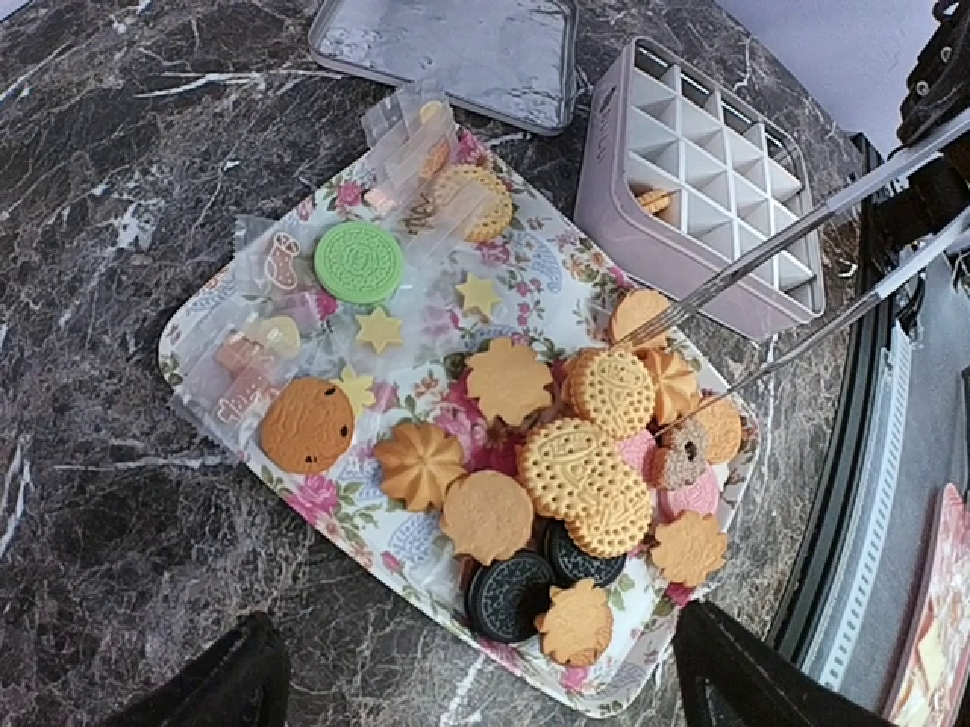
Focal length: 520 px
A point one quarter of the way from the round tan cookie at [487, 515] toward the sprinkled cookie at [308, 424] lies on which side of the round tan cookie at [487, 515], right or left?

Left

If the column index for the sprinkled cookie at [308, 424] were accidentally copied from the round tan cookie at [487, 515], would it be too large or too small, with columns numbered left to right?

Too large

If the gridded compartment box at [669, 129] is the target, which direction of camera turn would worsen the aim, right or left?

Left

